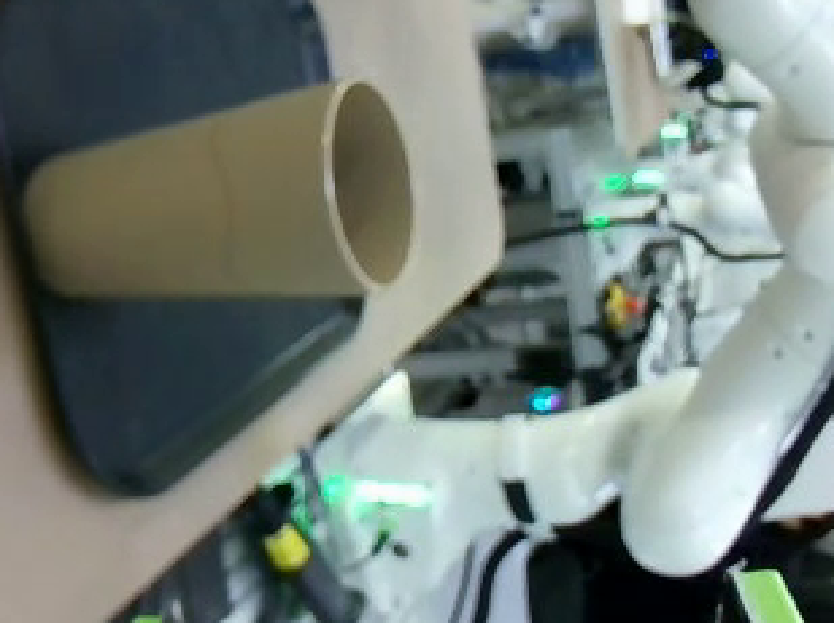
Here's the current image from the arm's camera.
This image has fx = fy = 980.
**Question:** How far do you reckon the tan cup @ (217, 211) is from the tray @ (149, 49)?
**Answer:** 19.0 cm

